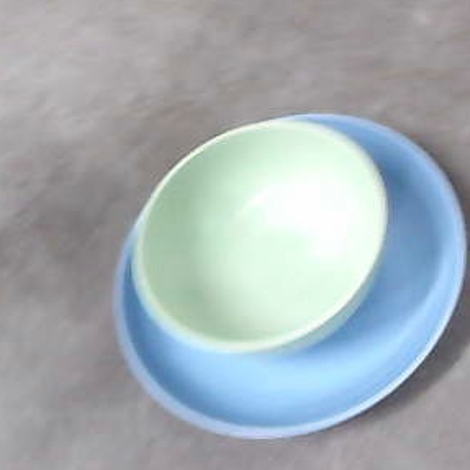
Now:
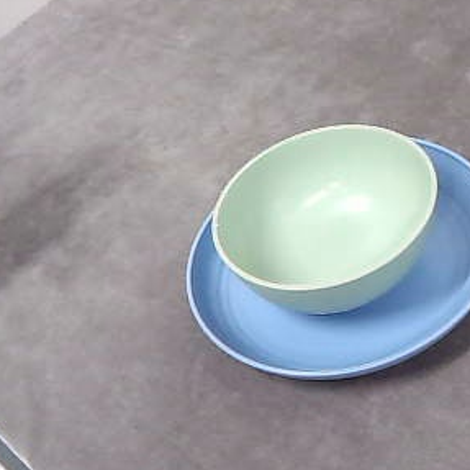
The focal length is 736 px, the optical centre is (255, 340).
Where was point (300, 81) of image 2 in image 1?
[226, 24]
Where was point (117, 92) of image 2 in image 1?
[16, 44]
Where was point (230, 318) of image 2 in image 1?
[172, 351]
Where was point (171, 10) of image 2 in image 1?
out of view
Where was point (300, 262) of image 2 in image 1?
[243, 279]
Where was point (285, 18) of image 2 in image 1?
out of view
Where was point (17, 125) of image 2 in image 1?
out of view
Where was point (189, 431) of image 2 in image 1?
out of view
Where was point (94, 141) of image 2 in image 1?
out of view
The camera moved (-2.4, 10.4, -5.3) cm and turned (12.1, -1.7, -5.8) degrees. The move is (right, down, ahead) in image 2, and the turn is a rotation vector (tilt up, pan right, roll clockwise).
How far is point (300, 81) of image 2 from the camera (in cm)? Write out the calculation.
Match in image 1: (226, 24)
Lens distortion: small
Corrected for the turn = (226, 24) rotated by (-12.1, 1.7, 5.8) degrees = (272, 195)
Disparity in y = 195 - 81 = 114 px
Pixels from centre = 195 - 340 = -145 px
Depth = (focal length × move down - pixels from centre × move ahead) / disparity = (736 × 10.4 - (-145) × (-5.3)) / 114 = (7654.4 - 768.5) / 114 = 6885.9 / 114 = 60.4 cm
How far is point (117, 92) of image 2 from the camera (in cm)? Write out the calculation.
Match in image 1: (16, 44)
Lens distortion: small
Corrected for the turn = (16, 44) rotated by (-12.1, 1.7, 5.8) degrees = (75, 195)
Disparity in y = 195 - 92 = 103 px
Pixels from centre = 195 - 340 = -145 px
Depth = (focal length × move down - pixels from centre × move ahead) / disparity = (736 × 10.4 - (-145) × (-5.3)) / 103 = (7654.4 - 768.5) / 103 = 6885.9 / 103 = 66.9 cm
